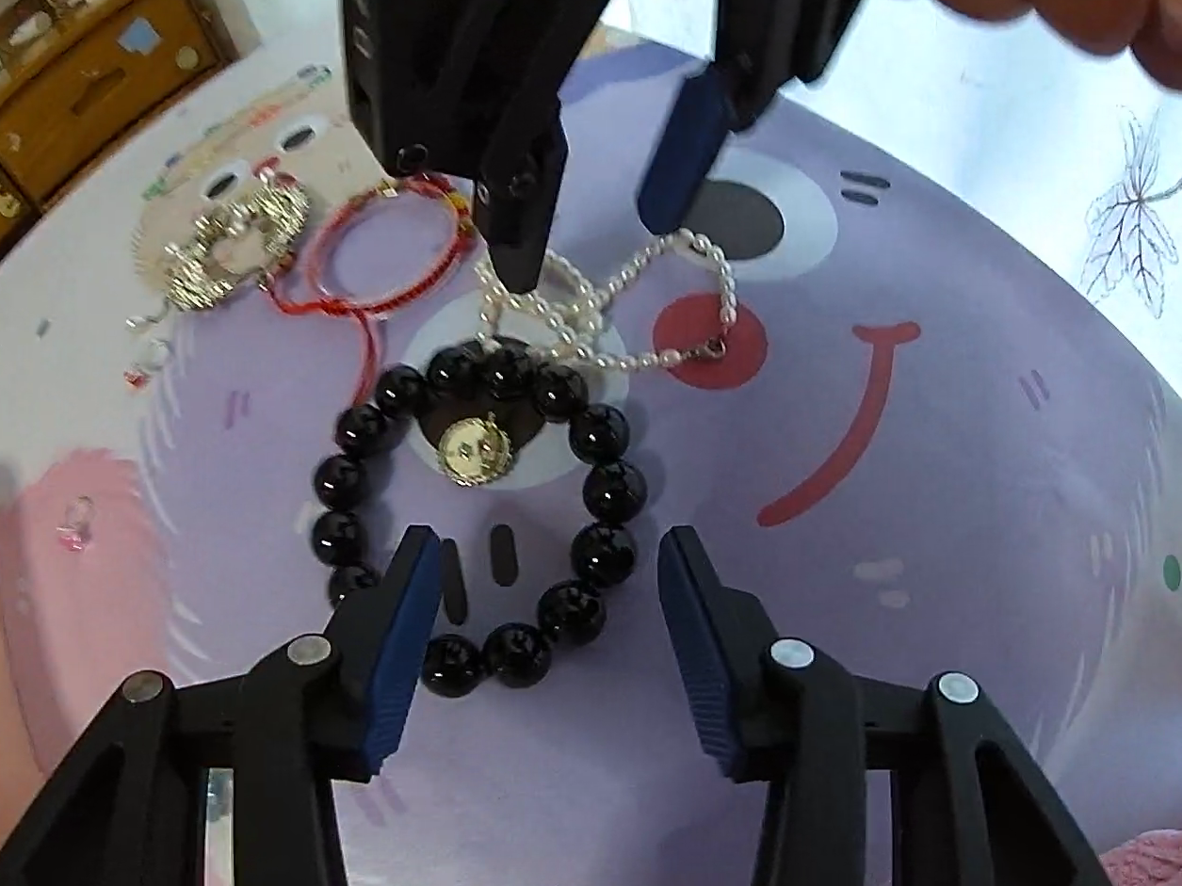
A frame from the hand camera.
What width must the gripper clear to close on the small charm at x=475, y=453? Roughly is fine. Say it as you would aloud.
Two centimetres.
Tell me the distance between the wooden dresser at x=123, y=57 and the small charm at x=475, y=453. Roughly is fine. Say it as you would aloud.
Seventy-nine centimetres.
